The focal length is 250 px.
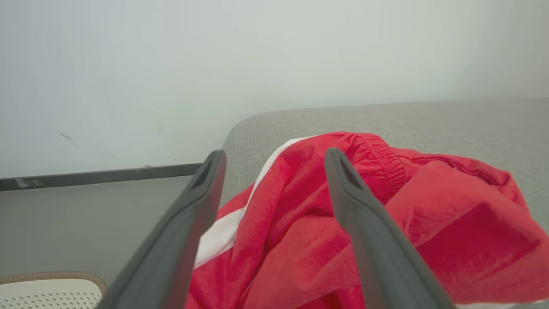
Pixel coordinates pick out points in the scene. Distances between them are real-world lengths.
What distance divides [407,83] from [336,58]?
0.254 metres

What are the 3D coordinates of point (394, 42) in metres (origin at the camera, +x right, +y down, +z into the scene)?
(0.328, -0.306, 0.702)

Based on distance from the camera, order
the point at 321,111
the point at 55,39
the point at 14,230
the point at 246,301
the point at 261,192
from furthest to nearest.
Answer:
the point at 14,230 > the point at 55,39 > the point at 321,111 > the point at 261,192 > the point at 246,301

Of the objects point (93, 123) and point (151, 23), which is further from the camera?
point (93, 123)

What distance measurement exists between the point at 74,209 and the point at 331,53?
0.895 metres

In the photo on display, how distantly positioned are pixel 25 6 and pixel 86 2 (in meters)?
0.140

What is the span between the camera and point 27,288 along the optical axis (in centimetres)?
38.4

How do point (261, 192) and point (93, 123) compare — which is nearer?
point (261, 192)

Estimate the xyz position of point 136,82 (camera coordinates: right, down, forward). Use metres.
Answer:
(-0.373, -0.196, 0.656)

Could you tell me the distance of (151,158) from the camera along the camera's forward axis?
2.615ft

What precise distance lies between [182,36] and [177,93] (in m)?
0.152

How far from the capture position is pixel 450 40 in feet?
2.377

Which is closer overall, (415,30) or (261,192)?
(261,192)

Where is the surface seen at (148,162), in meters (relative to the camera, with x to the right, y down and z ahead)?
(-0.419, 0.024, 0.802)

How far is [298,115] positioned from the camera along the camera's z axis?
0.479 meters

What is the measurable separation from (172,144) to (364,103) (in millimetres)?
627

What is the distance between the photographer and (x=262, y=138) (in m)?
0.412

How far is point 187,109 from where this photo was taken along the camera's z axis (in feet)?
2.385

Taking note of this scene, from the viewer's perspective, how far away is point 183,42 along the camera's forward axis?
0.623 meters

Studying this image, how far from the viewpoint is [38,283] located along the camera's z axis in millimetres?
388

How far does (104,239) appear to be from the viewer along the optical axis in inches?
25.28

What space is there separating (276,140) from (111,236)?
0.582m

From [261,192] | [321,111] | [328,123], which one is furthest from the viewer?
[321,111]
